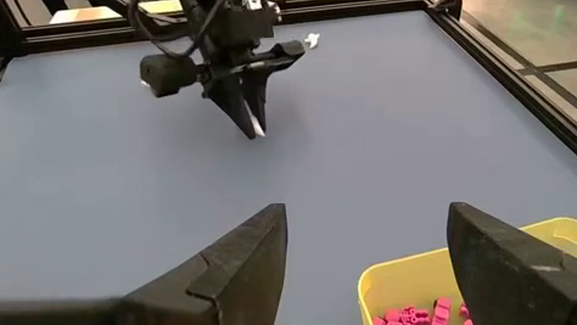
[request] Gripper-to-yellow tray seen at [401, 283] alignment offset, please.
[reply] right 4.1 cm; down 13.3 cm
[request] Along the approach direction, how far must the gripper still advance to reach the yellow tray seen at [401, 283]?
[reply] about 14.4 cm
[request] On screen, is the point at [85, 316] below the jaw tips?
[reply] yes
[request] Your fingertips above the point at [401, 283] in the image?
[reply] yes
